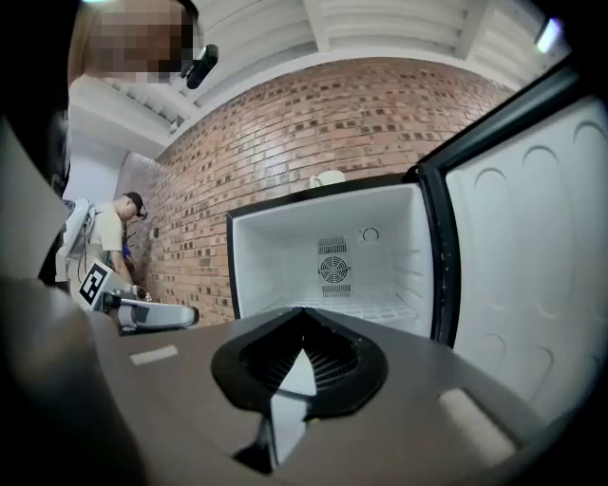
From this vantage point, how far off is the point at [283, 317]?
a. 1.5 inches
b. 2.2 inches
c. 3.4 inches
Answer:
c
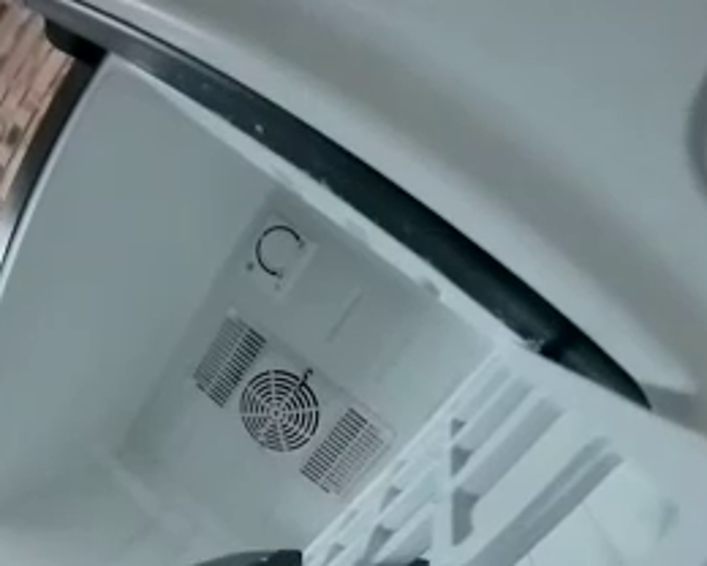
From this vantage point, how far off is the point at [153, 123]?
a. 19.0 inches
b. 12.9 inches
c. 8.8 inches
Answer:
c
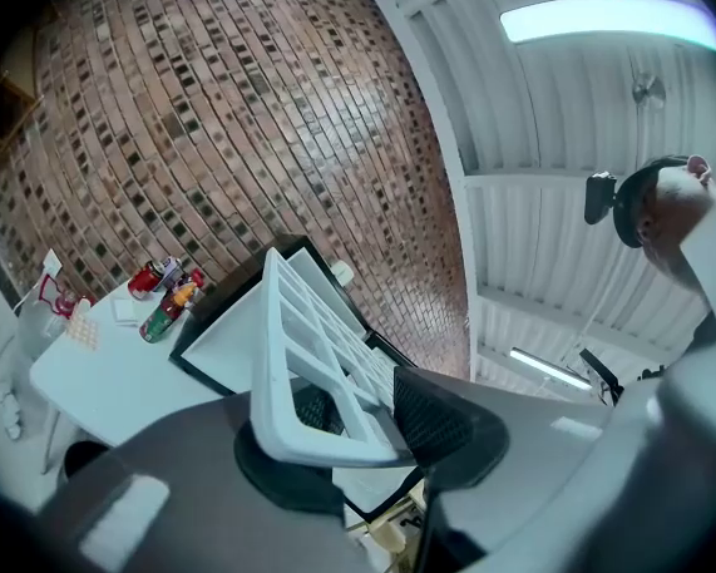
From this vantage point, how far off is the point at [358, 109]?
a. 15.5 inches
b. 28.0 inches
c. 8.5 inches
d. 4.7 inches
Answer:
b
